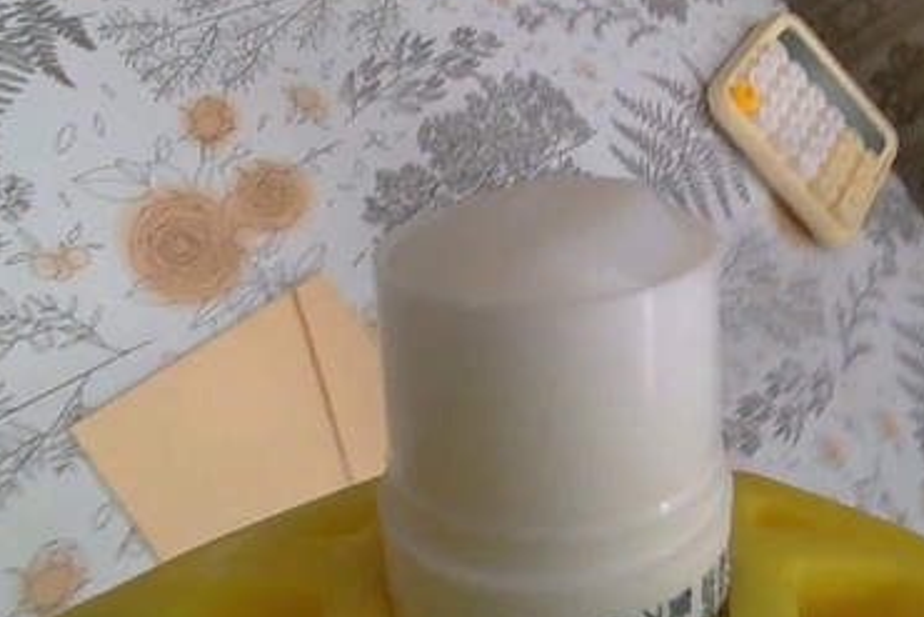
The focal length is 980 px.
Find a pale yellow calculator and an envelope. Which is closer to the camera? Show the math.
Pale yellow calculator: at (782, 98), depth ~ 59.7 cm
Envelope: at (263, 423), depth ~ 34.6 cm
Depths: 34.6 < 59.7
Closer to the camera: envelope
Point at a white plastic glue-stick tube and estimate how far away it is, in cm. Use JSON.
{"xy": [555, 485], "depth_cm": 5.8}
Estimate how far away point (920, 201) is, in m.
0.74
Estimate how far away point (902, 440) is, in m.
0.56
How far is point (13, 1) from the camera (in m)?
0.36
